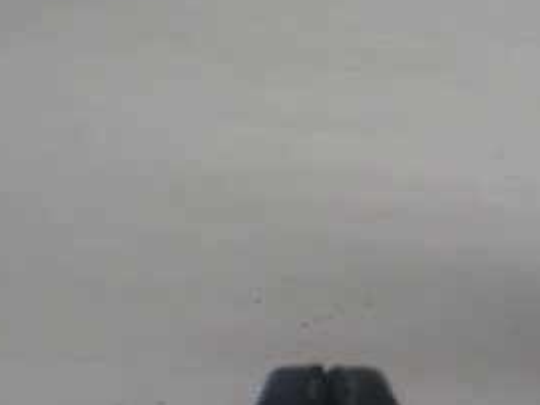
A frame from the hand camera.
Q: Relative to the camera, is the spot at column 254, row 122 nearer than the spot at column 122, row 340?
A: No
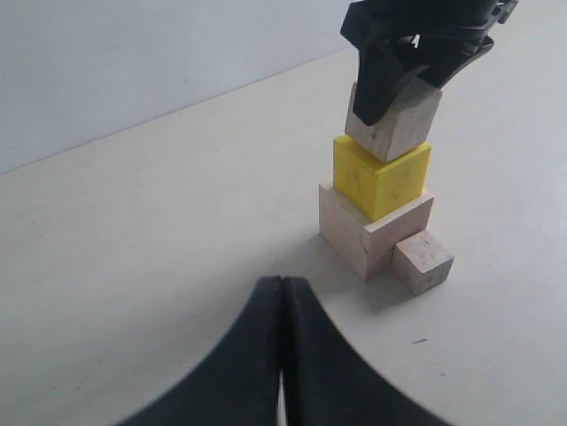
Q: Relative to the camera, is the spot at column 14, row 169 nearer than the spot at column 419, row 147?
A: No
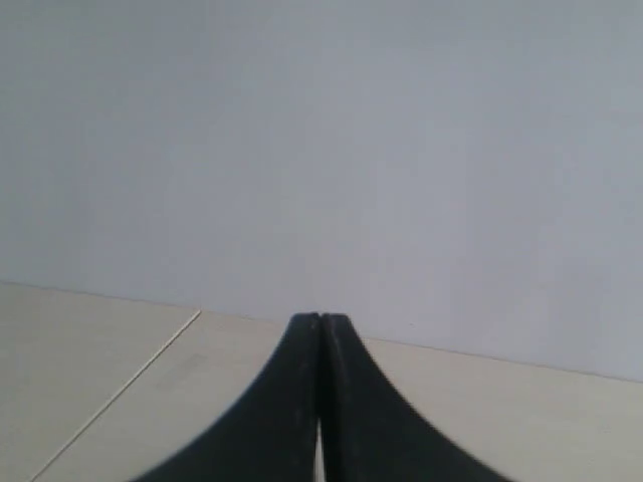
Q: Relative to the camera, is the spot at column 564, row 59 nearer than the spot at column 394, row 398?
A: No
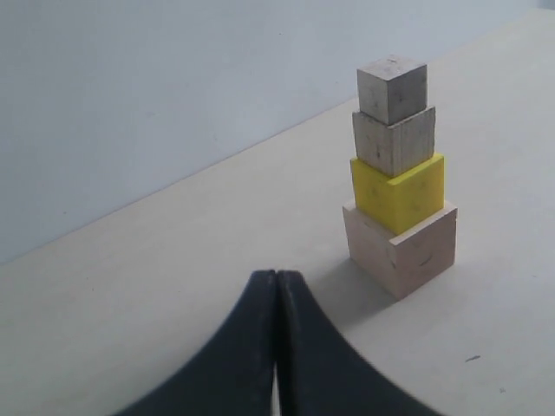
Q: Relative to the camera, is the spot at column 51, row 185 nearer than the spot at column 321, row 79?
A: Yes
